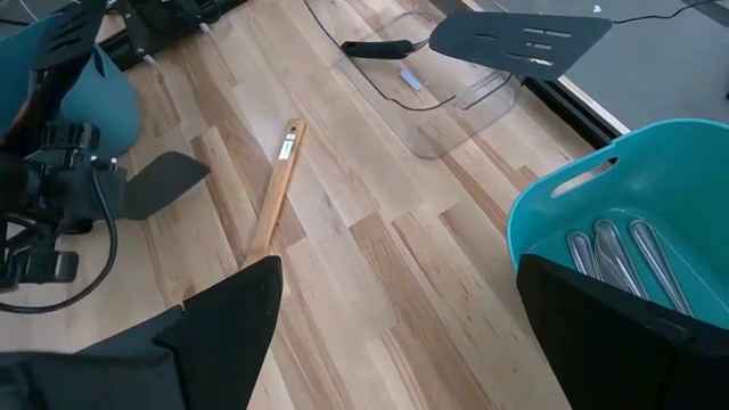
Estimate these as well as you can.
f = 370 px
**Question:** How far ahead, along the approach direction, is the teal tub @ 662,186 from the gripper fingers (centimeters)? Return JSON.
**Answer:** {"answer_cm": 21.3}

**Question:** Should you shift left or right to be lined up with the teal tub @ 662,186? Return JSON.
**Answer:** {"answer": "right"}

